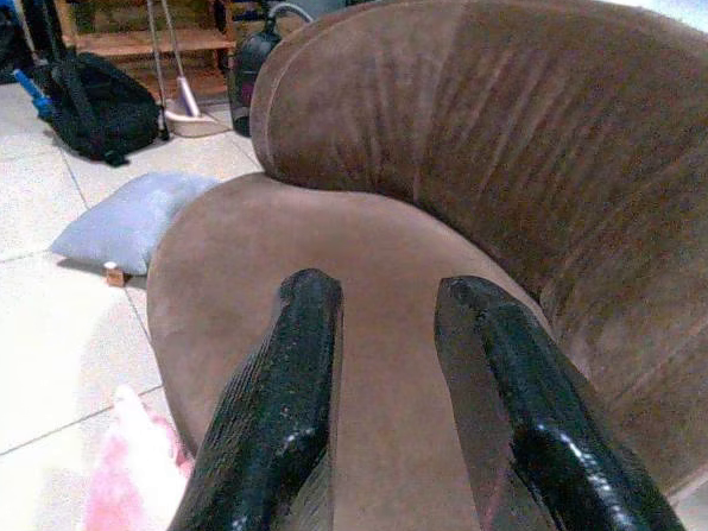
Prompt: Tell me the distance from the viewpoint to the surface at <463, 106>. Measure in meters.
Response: 0.742

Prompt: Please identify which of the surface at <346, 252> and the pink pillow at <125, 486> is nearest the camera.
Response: pink pillow at <125, 486>

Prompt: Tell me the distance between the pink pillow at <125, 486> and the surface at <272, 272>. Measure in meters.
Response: 0.288

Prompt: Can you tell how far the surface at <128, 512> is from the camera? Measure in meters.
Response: 0.488

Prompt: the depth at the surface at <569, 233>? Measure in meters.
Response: 0.619

